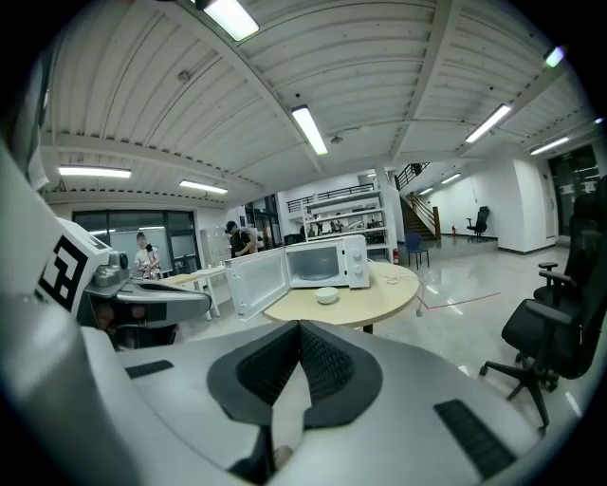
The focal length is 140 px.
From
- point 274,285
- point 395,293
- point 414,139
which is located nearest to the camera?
point 395,293

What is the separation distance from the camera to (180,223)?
3856 millimetres

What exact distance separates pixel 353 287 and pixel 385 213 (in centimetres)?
328.9

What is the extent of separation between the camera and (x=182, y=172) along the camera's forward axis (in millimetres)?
2425

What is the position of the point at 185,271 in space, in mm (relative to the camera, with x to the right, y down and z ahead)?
(-3679, 649, 3931)

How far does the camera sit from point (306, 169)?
3.71m

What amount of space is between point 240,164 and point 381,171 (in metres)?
3.41

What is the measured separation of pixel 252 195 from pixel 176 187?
7.827 feet

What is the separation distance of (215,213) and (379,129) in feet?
18.07

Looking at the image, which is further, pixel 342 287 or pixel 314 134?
pixel 314 134

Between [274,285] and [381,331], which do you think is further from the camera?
[381,331]

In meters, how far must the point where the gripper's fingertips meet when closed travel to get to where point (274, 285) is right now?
0.65

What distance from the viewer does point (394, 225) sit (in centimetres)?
315.4

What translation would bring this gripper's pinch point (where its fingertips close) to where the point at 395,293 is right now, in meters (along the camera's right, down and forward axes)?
(0.424, 0.131, 0.448)

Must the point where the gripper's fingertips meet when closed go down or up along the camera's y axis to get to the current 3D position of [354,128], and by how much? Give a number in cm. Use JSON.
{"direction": "up", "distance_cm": 203.5}

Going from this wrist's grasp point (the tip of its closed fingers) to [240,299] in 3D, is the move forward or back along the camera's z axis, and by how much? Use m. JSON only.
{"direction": "forward", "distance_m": 0.405}

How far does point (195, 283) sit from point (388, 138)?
4853 millimetres

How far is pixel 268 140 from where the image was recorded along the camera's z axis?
2.26 metres

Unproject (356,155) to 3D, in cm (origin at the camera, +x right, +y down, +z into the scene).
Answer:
(141.0, -241.6, 309.7)

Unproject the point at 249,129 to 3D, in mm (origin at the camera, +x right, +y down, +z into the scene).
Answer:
(-800, -1962, 1850)

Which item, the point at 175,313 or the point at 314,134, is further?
the point at 314,134

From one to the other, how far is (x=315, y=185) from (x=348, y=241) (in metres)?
5.39

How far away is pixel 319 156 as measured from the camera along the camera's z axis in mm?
3025

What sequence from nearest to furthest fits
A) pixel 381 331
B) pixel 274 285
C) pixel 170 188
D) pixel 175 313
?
1. pixel 175 313
2. pixel 274 285
3. pixel 381 331
4. pixel 170 188

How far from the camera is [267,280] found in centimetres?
68.8

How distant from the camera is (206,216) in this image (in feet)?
14.73

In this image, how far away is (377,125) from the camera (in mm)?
1794
